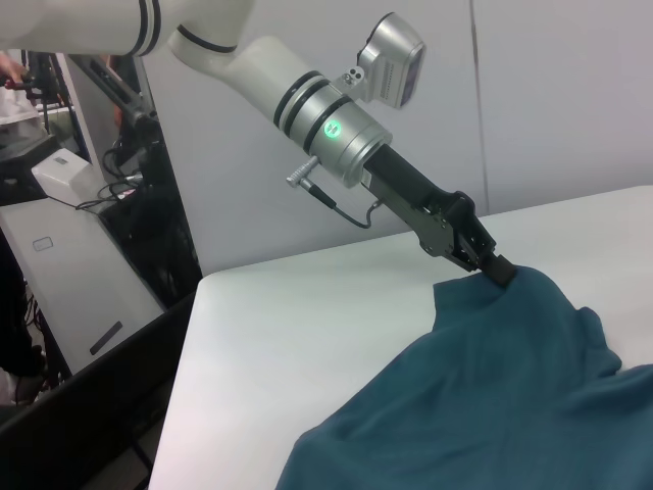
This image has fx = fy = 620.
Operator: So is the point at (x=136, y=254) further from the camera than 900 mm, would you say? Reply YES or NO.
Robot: YES
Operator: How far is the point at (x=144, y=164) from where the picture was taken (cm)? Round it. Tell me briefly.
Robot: From the lens, the point at (x=144, y=164) is about 160 cm away.
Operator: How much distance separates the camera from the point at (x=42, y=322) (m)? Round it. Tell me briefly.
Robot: In this image, the depth of the point at (x=42, y=322) is roughly 2.07 m.
